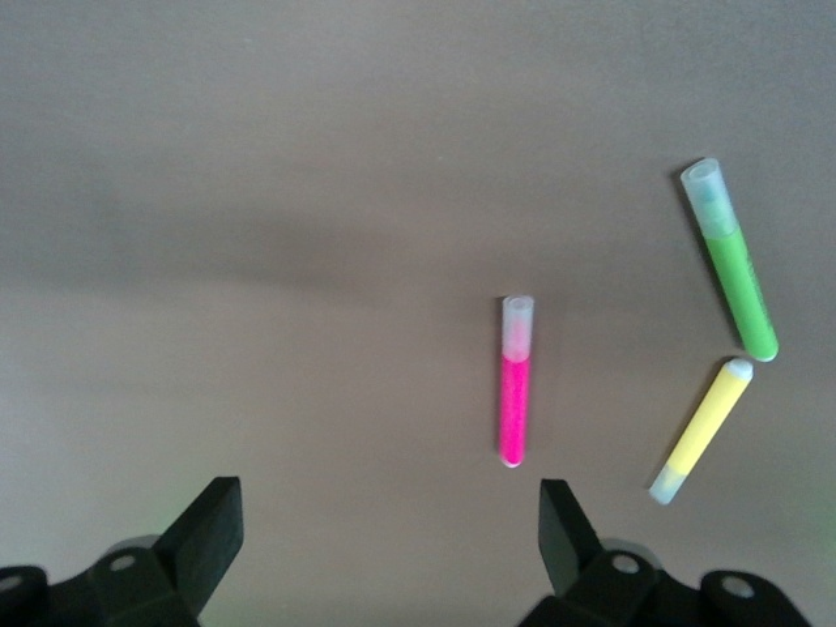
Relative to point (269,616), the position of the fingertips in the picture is higher.
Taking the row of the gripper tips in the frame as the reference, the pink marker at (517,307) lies above it.
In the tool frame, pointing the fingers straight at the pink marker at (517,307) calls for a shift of 0.060 m to the right and 0.059 m up.
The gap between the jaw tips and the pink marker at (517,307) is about 0.135 m.
